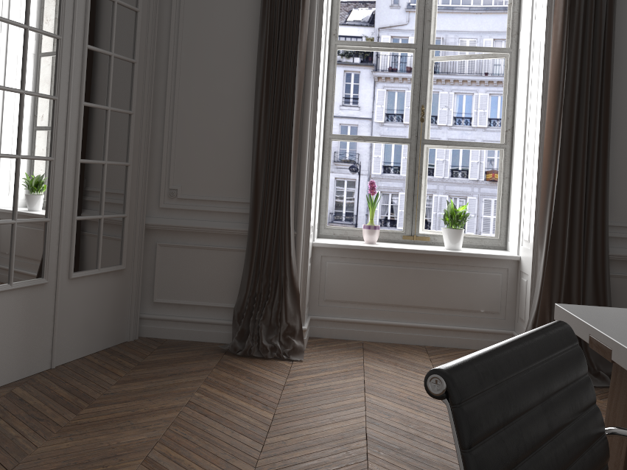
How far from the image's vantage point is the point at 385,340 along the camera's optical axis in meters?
4.79

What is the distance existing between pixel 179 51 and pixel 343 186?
3.80 metres

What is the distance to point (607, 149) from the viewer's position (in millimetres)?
4117

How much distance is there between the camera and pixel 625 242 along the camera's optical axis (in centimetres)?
430

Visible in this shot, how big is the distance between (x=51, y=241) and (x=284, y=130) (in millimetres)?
1589

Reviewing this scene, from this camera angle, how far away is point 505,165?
494cm

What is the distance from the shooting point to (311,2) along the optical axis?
4.24 m

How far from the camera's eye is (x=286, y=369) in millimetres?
3992

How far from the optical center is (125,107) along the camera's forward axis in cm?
410

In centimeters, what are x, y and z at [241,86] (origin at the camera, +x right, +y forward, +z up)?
(-49, 438, 101)

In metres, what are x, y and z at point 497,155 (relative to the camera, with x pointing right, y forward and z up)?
(2.19, 7.68, 0.95)

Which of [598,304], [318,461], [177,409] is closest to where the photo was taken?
[318,461]

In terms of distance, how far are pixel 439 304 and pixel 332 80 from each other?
187 cm

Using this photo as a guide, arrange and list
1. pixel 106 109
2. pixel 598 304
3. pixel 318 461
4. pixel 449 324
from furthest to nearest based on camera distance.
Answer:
pixel 449 324 → pixel 598 304 → pixel 106 109 → pixel 318 461

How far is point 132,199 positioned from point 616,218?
3.18 m

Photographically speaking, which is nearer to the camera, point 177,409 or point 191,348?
point 177,409

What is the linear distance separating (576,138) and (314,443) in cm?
259

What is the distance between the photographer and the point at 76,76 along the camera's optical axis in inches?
143

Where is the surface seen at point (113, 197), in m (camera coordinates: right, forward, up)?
(-1.26, 4.08, 0.23)

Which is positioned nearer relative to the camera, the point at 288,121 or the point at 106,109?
the point at 106,109

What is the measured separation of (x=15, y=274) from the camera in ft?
11.1

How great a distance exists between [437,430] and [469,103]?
533 centimetres
